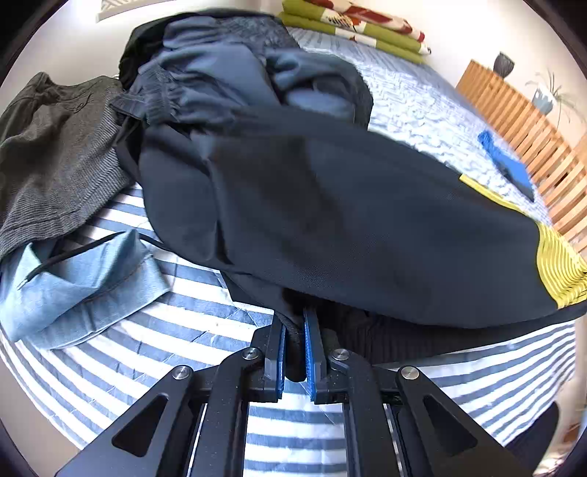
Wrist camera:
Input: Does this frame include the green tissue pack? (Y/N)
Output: N
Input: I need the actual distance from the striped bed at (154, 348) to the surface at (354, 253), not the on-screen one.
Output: Around 0.128 meters
